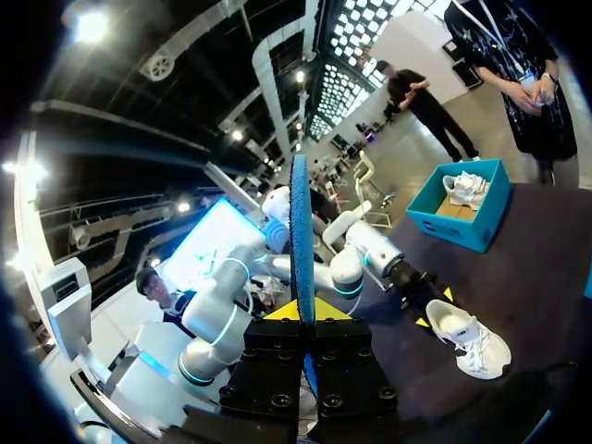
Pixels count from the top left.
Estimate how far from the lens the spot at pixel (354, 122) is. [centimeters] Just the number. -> 640.0
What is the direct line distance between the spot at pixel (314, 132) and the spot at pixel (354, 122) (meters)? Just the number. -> 1.611
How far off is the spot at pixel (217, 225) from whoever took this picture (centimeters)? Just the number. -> 182.7
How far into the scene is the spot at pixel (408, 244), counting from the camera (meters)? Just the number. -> 0.811
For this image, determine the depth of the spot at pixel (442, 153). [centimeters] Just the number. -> 254.5
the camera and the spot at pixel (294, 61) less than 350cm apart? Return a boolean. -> False
